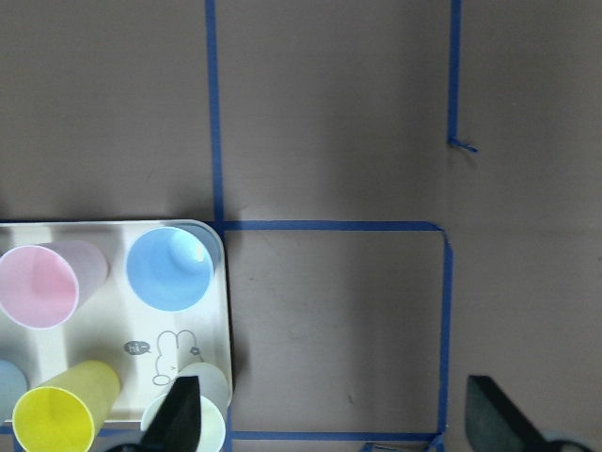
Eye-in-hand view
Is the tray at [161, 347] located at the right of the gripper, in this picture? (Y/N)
N
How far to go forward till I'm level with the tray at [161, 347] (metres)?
0.305
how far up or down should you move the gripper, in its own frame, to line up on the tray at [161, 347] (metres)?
down by 0.109
